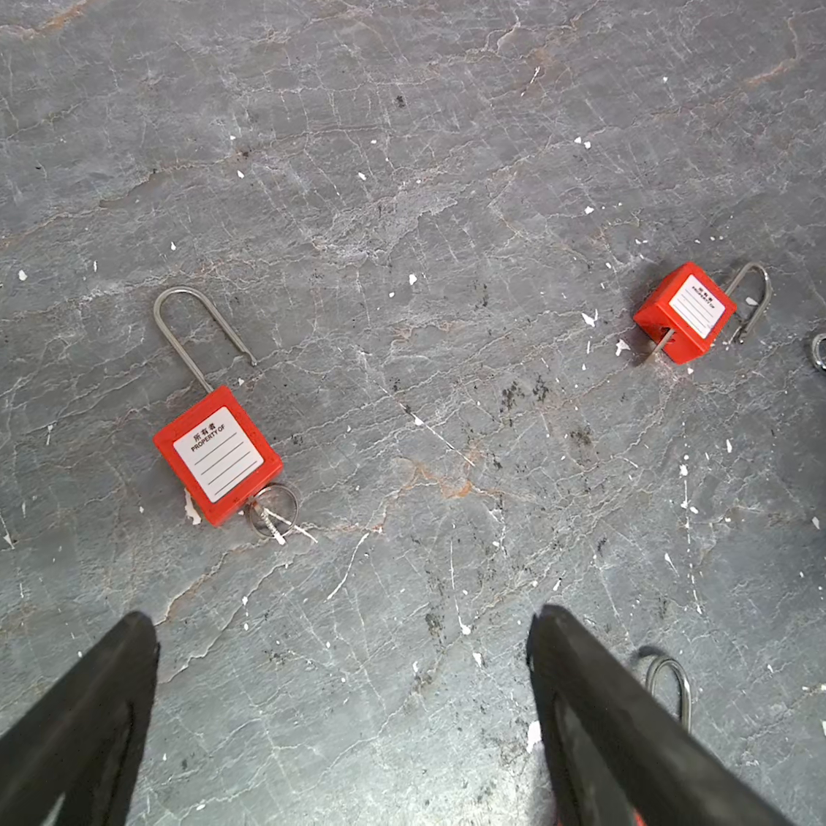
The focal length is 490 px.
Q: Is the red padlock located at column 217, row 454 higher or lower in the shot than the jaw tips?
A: higher
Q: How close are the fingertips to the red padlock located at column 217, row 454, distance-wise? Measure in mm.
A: roughly 133 millimeters
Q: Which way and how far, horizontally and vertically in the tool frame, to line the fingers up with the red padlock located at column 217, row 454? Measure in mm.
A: left: 54 millimeters and down: 41 millimeters
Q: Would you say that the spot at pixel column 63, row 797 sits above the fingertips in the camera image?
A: no
